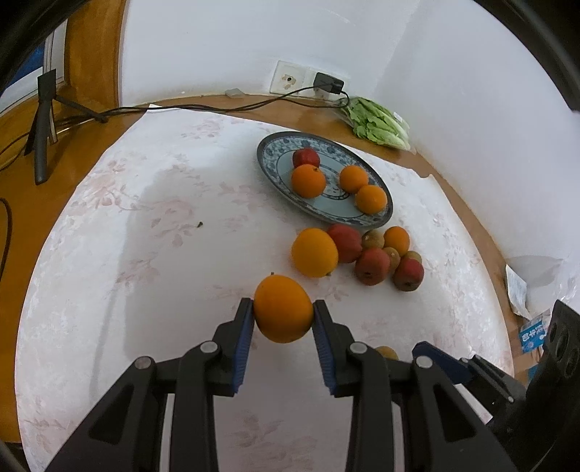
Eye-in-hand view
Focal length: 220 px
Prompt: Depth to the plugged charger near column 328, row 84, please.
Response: 0.397 meters

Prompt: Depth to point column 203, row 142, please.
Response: 0.242 meters

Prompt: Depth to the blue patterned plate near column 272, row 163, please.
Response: 0.237 meters

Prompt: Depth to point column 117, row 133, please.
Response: 0.221 meters

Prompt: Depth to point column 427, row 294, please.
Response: 0.210 meters

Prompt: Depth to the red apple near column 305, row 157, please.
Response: 0.228 meters

